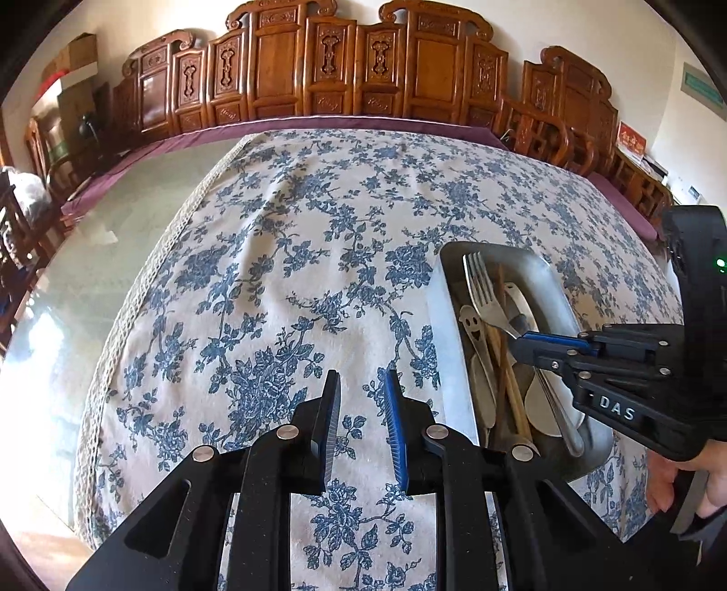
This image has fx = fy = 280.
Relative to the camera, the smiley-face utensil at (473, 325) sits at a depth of 23.4 centimeters.
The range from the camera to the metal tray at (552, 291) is 22.2 centimeters.
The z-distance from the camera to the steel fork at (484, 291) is 20.3 centimeters.
